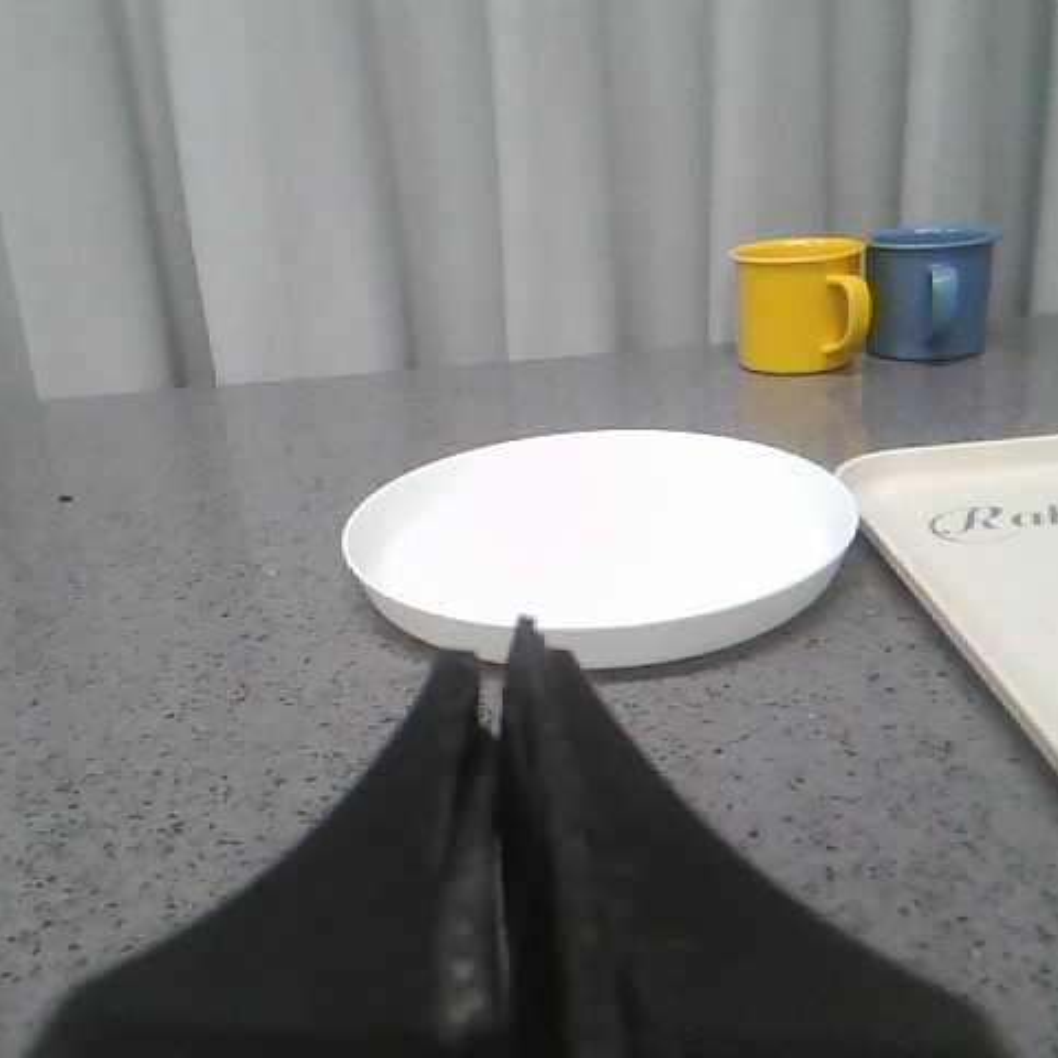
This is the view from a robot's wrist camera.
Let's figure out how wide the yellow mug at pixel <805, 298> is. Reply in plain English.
The width of the yellow mug at pixel <805, 298> is 7.6 centimetres.

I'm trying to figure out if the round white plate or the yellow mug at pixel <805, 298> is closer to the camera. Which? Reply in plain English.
The round white plate and the yellow mug at pixel <805, 298> differ in depth, and the closer of them is the round white plate.

